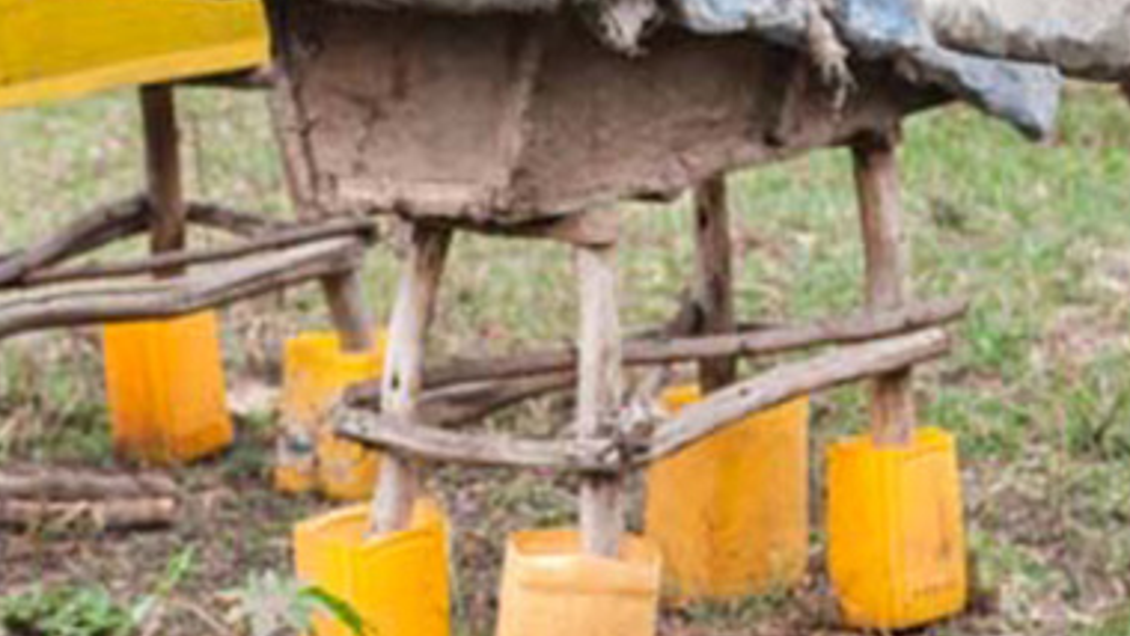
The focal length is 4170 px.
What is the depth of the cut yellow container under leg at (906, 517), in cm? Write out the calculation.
Edge pixels: (911, 432), (911, 632)
True span: about 26.3 cm
Span in pixels = 632 - 432 = 200 px
Distance = focal length * true span / span in pixels = 4170 * 26.3 / 200 = 548.4 cm
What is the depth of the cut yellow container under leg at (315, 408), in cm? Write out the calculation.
Edge pixels: (333, 331), (322, 498)
True span: about 25.2 cm
Span in pixels = sqrt((333 - 322)^2 + (498 - 331)^2) = 167 px
Distance = focal length * true span / span in pixels = 4170 * 25.2 / 167 = 629.2 cm
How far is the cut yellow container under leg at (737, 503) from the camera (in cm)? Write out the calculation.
Edge pixels: (737, 420), (737, 604)
True span: about 25.1 cm
Span in pixels = 604 - 420 = 184 px
Distance = focal length * true span / span in pixels = 4170 * 25.1 / 184 = 568.8 cm
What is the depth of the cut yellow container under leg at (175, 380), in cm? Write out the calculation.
Edge pixels: (156, 318), (176, 467)
True span: about 23.4 cm
Span in pixels = sqrt((176 - 156)^2 + (467 - 318)^2) = 150 px
Distance = focal length * true span / span in pixels = 4170 * 23.4 / 150 = 650.5 cm
